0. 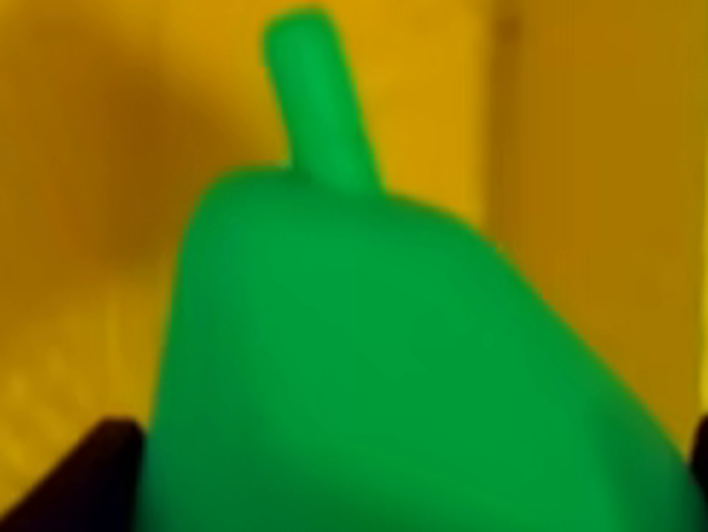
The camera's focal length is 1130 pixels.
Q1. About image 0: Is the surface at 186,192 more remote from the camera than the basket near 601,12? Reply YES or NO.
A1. YES

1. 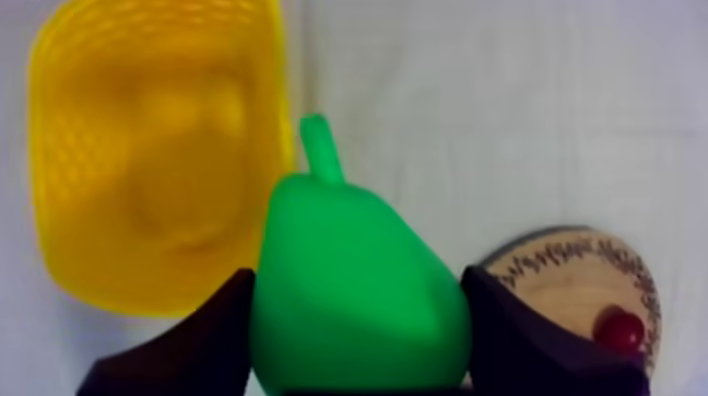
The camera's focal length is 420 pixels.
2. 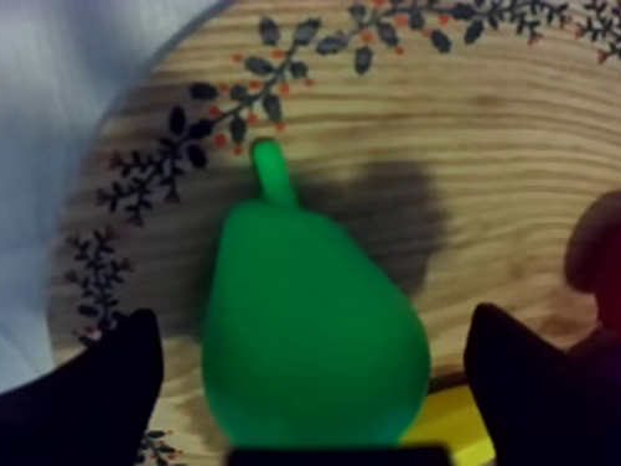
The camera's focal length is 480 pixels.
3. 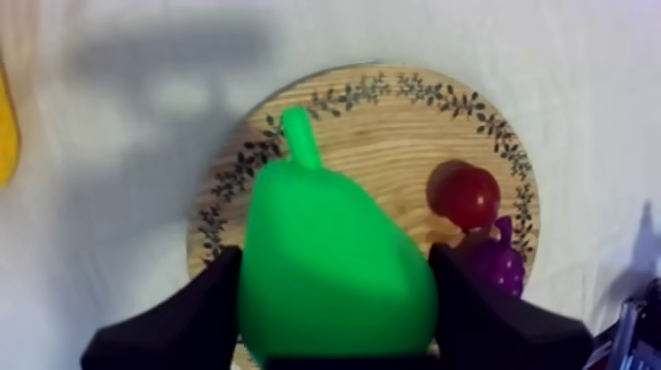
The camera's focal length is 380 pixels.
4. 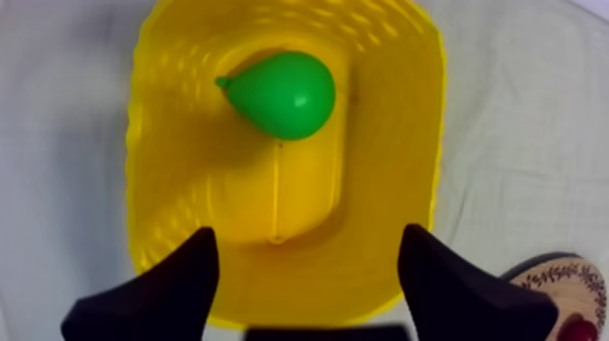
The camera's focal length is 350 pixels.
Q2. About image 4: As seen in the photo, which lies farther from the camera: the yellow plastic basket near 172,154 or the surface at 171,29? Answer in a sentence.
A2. Between the surface at 171,29 and the yellow plastic basket near 172,154, the one that lies farther from the camera is the yellow plastic basket near 172,154.

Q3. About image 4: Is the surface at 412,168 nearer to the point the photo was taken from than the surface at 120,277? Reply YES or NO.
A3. YES

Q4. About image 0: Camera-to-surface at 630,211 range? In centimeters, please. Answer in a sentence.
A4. The camera sees the surface at 630,211 at a depth of 27.8 centimeters.

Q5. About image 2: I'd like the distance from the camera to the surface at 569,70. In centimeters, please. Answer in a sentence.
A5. The surface at 569,70 lies at roughly 13.9 centimeters from the camera.

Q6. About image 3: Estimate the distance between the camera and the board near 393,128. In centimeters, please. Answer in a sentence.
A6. The board near 393,128 sits 30.1 centimeters from the camera.

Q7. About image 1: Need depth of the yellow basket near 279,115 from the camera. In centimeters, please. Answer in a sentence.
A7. In camera coordinates, the yellow basket near 279,115 has a depth of 25.9 centimeters.

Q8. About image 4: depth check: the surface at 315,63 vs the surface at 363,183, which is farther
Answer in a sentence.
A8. Between the surface at 315,63 and the surface at 363,183, the object deeper in the scene is the surface at 363,183.

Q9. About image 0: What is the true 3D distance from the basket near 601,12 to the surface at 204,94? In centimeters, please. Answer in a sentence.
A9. Measured in 3D, the distance from the basket near 601,12 to the surface at 204,94 is 12.5 centimeters.

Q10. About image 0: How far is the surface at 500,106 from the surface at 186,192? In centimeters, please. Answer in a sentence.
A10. The direct distance between the surface at 500,106 and the surface at 186,192 works out to 10.1 centimeters.

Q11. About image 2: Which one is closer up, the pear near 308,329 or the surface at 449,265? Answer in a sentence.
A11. Comparing the pear near 308,329 and the surface at 449,265, the smaller distance from the camera belongs to the pear near 308,329.

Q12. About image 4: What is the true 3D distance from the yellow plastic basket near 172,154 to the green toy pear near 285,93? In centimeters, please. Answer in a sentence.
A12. A straight line from the yellow plastic basket near 172,154 to the green toy pear near 285,93 would be 9.0 centimeters long.

